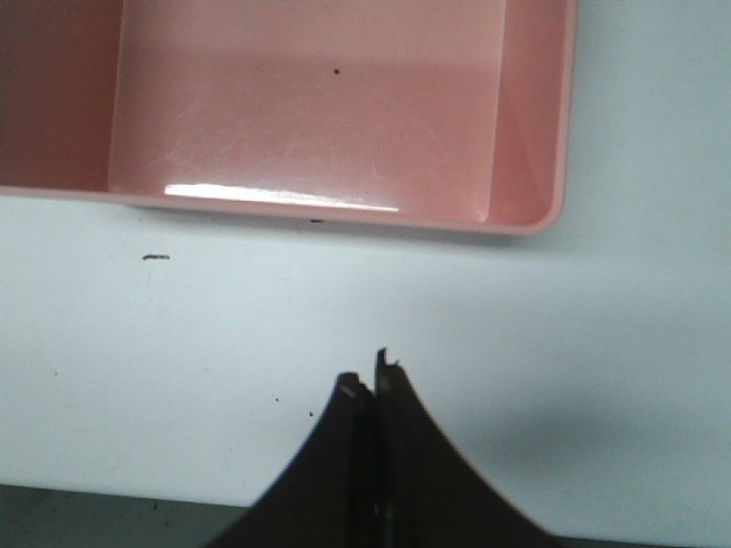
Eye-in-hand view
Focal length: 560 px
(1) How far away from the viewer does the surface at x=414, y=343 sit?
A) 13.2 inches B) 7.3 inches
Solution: A) 13.2 inches
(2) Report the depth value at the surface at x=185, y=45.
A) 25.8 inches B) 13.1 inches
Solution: B) 13.1 inches
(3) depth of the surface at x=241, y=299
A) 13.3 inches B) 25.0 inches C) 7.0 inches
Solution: A) 13.3 inches
